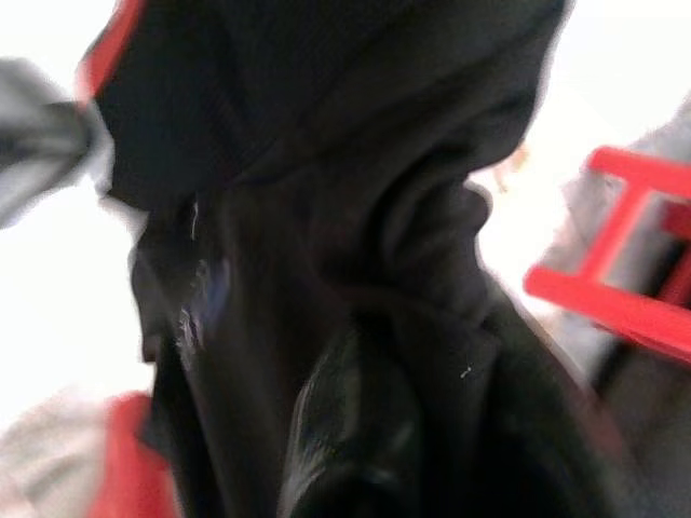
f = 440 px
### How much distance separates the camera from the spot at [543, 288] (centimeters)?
Looking through the camera, the spot at [543, 288] is about 98.1 centimetres away.

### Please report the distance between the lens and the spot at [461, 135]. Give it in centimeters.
Seen from the camera, the spot at [461, 135] lies at a depth of 6.6 centimetres.

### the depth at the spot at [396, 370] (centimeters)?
The spot at [396, 370] has a depth from the camera of 6.2 centimetres.

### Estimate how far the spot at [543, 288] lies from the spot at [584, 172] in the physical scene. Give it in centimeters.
The segment joining the spot at [584, 172] and the spot at [543, 288] has a length of 27.7 centimetres.

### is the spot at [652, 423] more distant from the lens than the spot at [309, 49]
Yes

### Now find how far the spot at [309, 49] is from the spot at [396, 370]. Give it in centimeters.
Measured in 3D, the distance from the spot at [396, 370] to the spot at [309, 49] is 5.1 centimetres.

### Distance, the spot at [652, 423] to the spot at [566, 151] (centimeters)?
The Euclidean distance from the spot at [652, 423] to the spot at [566, 151] measures 58.4 centimetres.

